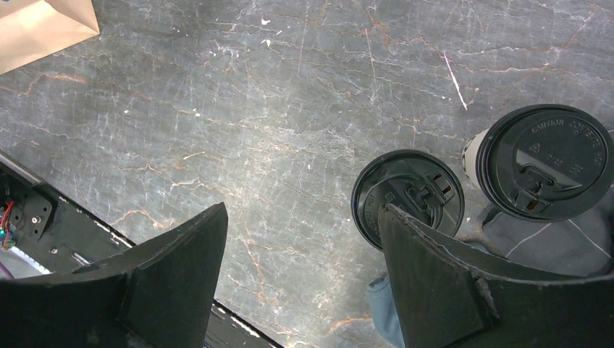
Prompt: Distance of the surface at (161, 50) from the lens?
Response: 0.41 metres

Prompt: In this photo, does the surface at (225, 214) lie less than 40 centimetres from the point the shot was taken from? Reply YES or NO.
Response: YES

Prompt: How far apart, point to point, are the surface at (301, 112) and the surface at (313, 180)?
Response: 0.08 metres

